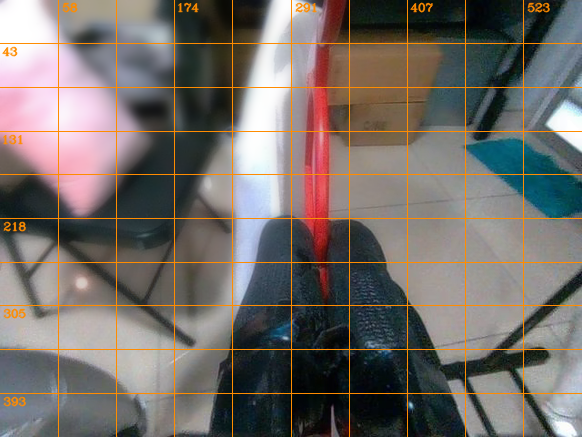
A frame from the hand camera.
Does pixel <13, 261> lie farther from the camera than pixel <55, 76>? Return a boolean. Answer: true
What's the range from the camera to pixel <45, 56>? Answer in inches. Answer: Somewhere near 26.4 in.
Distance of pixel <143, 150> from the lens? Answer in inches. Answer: It's about 35.5 in away.
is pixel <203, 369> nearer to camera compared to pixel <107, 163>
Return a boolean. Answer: false
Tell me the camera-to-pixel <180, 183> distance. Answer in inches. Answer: 34.7 in, roughly.
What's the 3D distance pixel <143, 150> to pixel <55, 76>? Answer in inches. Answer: The distance is about 9.9 in.
